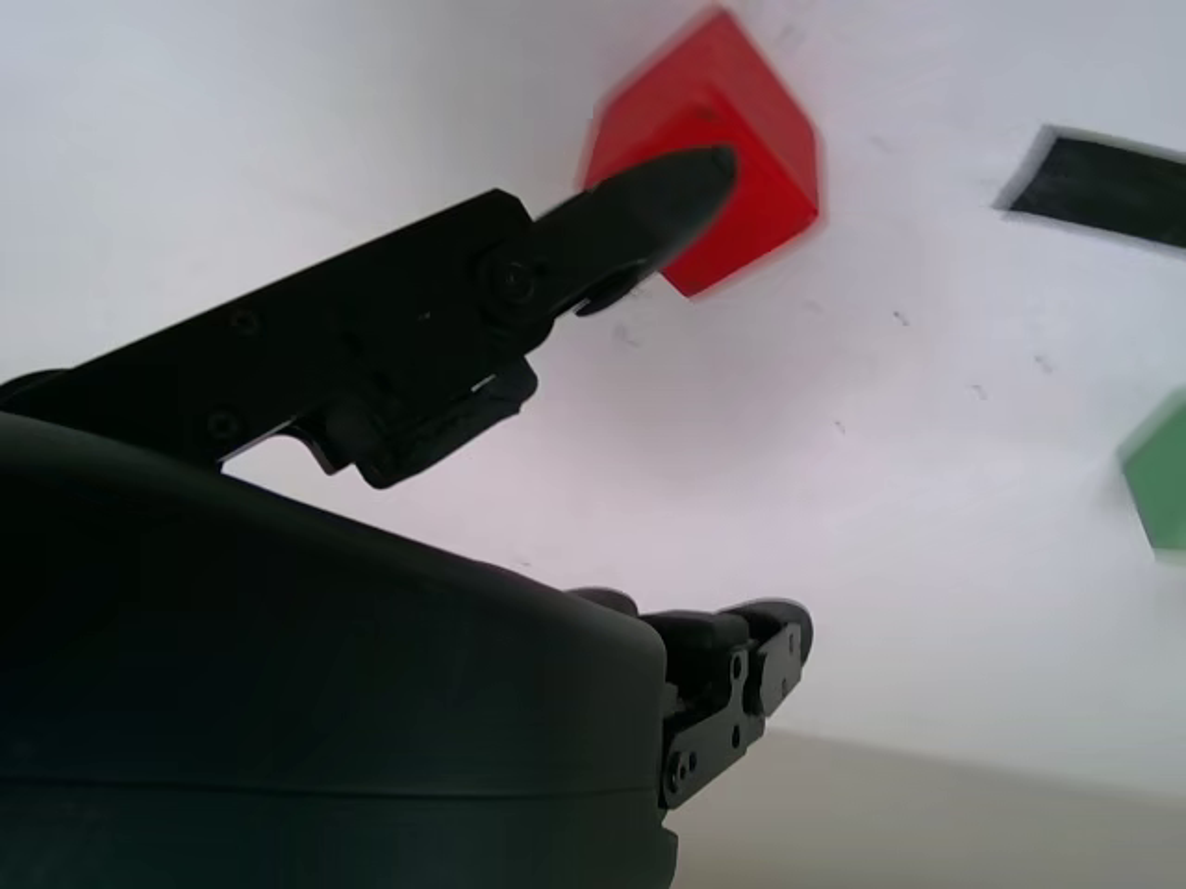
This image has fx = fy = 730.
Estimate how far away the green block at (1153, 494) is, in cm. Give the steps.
True span ≈ 5.4 cm
Endpoints: (1153, 415), (1153, 547)
Span in pixels = 547 - 415 = 132 px
Distance from the camera = focal length · true span / span in pixels = 730 · 5.4 / 132 = 29.9 cm
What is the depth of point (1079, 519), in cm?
36.5
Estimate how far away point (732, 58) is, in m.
0.191
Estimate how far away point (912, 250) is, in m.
0.255
